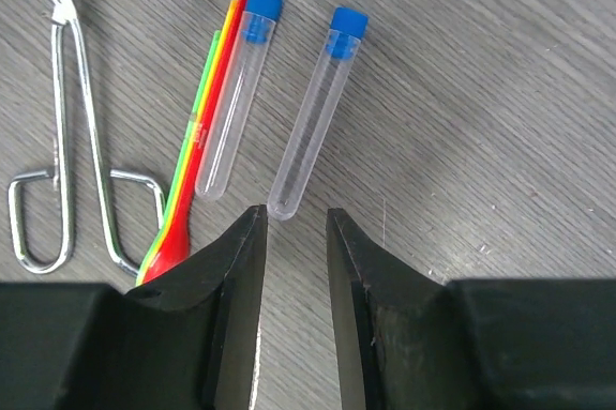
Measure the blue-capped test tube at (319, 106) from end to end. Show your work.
Real size ≈ 8.6 cm
Opposite edges: (279, 218), (354, 10)
Size in the image = √((354 − 279)² + (218 − 10)²) = 221 px
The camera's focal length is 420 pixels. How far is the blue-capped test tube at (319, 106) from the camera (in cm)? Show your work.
Distance = focal length × real size / size in the image = 420 × 8.6 / 221 = 16.3 cm
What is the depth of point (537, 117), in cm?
15.7
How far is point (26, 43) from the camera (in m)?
0.18
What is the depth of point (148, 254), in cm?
17.3
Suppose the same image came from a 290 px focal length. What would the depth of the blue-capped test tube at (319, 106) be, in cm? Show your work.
Distance = focal length × real size / size in the image = 290 × 8.6 / 221 = 11.3 cm
